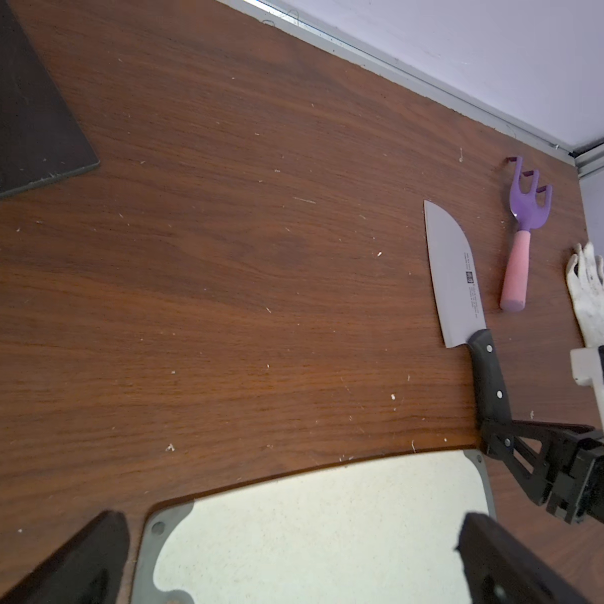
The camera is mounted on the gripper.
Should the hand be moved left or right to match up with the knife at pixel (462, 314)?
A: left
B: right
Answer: B
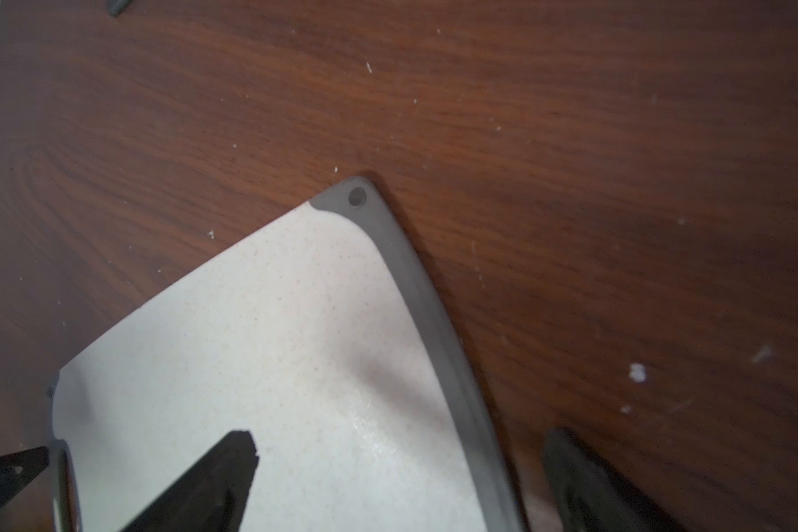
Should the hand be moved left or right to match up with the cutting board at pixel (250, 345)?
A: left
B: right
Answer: A
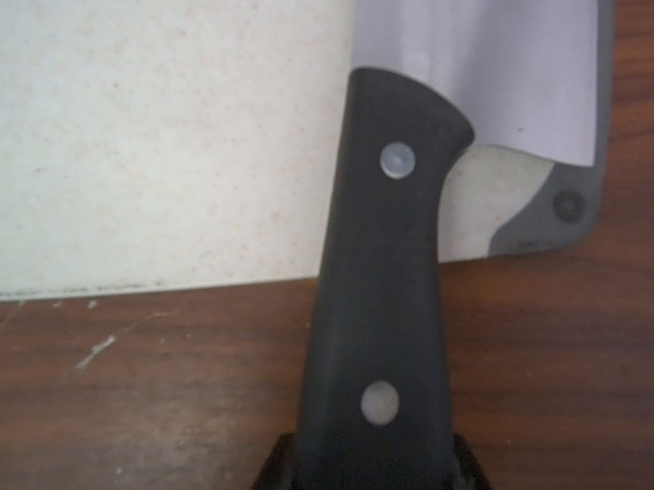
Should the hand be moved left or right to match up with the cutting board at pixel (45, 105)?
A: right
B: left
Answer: B
